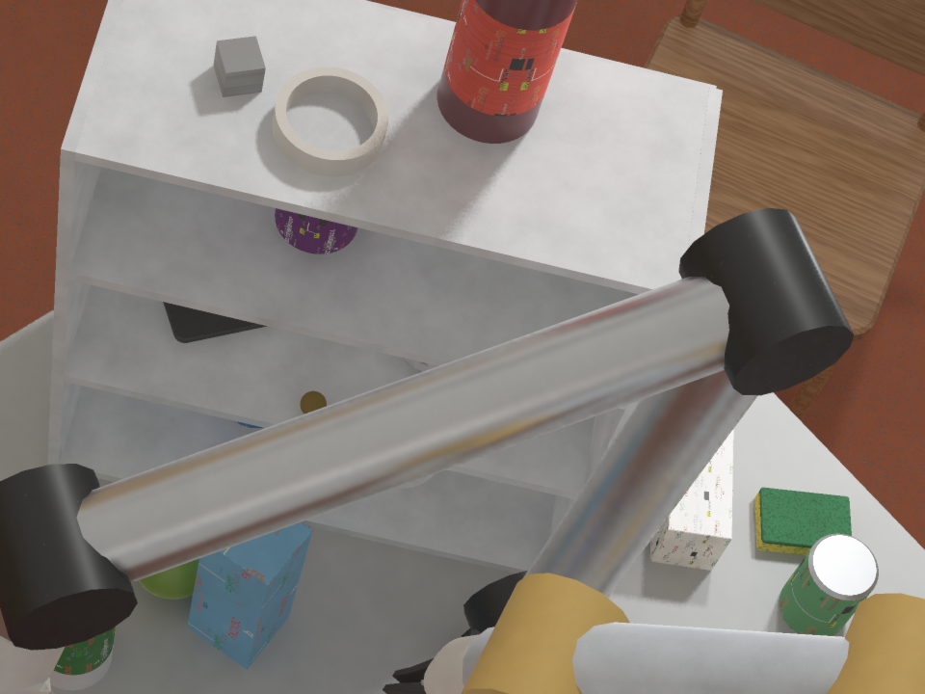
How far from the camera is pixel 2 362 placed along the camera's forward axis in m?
2.363

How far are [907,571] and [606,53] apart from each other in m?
1.643

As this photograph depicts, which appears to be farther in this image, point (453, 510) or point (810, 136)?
point (810, 136)

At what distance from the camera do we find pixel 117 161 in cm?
183.4

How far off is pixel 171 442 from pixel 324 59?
0.568m

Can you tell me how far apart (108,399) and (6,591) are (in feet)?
2.406

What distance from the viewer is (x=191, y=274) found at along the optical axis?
2010 millimetres

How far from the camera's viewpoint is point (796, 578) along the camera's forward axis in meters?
2.325

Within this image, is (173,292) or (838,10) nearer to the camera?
(173,292)

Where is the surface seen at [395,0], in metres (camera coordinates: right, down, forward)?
(-0.114, -0.588, 3.853)

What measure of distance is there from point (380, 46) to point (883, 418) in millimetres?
1857

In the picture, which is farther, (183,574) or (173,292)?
(183,574)

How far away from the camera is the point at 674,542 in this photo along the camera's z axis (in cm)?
233.6

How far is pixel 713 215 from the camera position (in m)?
3.170

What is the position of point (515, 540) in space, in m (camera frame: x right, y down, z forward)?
(0.055, 0.200, 2.351)

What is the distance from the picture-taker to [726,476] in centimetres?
235.6

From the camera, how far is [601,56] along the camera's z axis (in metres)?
3.871
